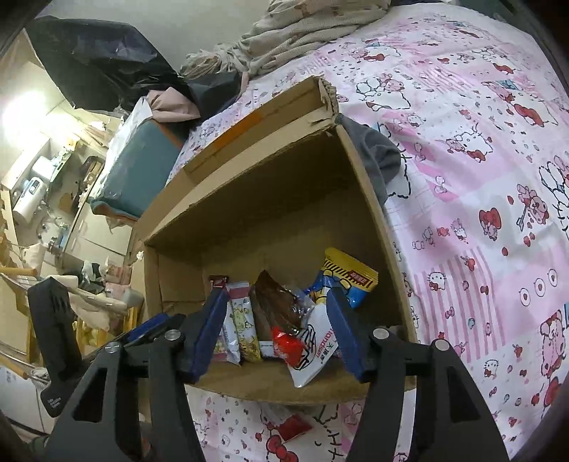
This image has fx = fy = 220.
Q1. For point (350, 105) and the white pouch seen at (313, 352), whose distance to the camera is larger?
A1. Point (350, 105).

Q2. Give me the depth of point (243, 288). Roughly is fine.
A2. Roughly 267 mm.

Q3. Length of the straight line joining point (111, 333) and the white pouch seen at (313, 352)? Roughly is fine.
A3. Roughly 1806 mm.

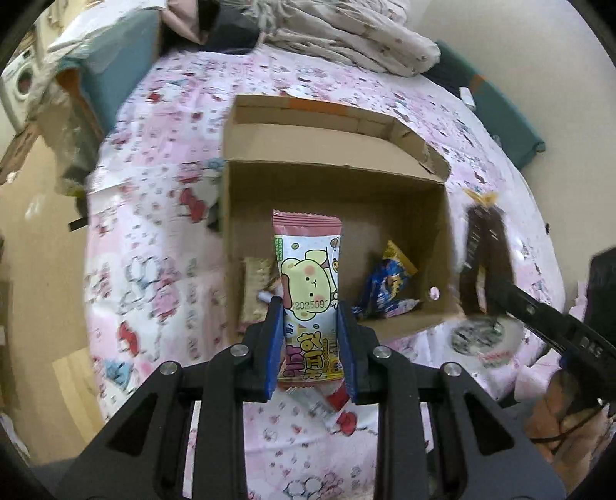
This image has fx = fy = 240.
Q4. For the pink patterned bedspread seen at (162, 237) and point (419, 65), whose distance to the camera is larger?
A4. Point (419, 65).

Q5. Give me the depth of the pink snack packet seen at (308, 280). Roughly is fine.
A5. Roughly 118 mm.

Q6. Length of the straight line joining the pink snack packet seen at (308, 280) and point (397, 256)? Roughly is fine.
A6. Roughly 236 mm.

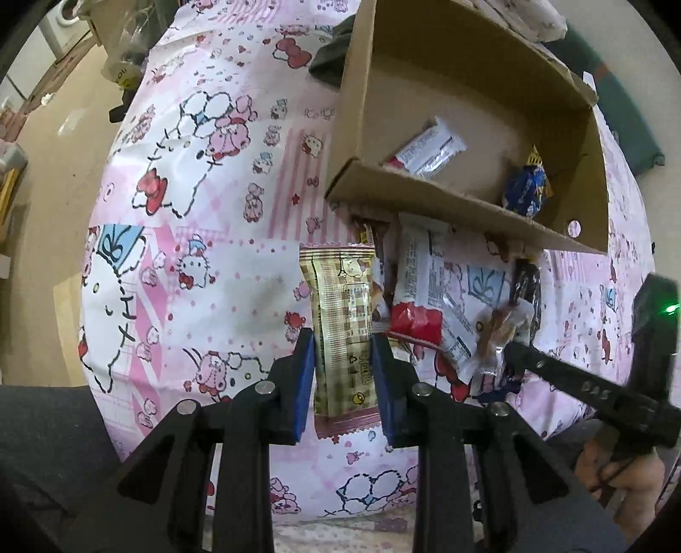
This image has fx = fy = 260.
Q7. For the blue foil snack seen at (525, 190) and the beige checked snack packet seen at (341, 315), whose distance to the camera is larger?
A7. The blue foil snack.

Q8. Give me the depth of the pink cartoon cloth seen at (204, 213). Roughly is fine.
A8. Roughly 172 mm.

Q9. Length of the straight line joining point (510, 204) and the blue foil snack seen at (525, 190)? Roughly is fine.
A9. Roughly 22 mm.

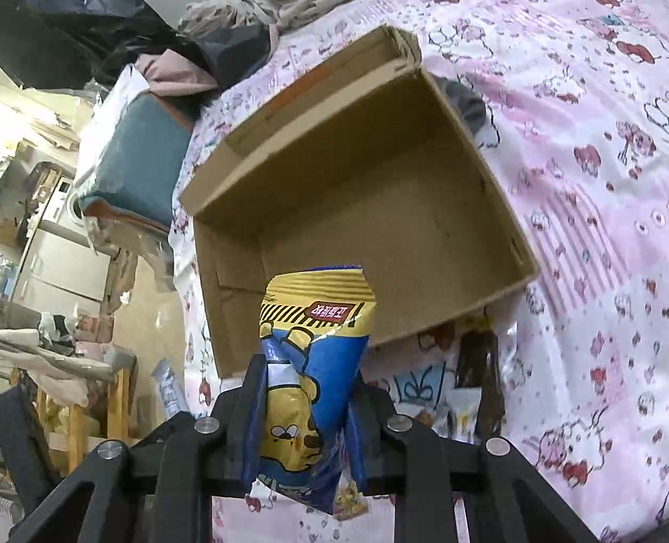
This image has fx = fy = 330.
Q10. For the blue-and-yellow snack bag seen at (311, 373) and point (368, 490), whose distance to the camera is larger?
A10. The blue-and-yellow snack bag seen at (311, 373).

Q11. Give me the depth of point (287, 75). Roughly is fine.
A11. Roughly 651 mm.

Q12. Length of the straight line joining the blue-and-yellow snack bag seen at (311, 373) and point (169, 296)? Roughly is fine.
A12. Roughly 1676 mm.

